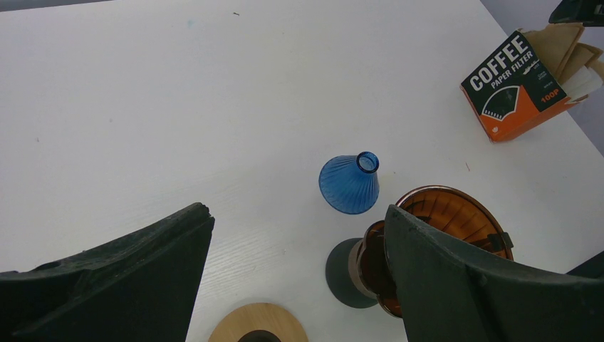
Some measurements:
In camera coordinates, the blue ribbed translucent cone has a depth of 428 millimeters.
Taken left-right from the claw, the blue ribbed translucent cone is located 62 millimeters to the right.
